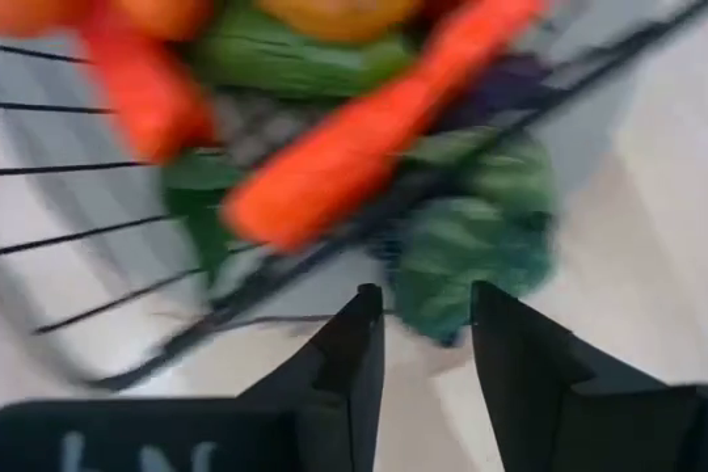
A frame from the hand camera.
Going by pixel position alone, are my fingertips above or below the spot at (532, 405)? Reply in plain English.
In the image, the fingertips are above the spot at (532, 405).
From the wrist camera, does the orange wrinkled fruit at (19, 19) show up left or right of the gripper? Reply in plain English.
The side of the gripper that the orange wrinkled fruit at (19, 19) is on is the left.
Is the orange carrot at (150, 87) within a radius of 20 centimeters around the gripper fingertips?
Yep.
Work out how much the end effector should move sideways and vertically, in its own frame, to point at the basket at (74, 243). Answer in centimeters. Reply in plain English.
In the tool frame, pointing the fingers straight at the basket at (74, 243) calls for a shift of 20.3 centimeters left and 4.1 centimeters down.
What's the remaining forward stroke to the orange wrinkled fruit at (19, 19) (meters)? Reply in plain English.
Moving straight along its axis, the tool tip reaches the level of the orange wrinkled fruit at (19, 19) after 0.080 meters.
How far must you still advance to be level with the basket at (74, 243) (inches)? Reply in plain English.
The axial distance from the jaws to the basket at (74, 243) is 5.8 inches.
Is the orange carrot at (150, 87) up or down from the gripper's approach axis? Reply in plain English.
To aim directly at the orange carrot at (150, 87), the end effector must shift, in its own frame, up.
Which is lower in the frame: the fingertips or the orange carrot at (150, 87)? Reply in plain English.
In the frame, the fingertips appear lower than the orange carrot at (150, 87).
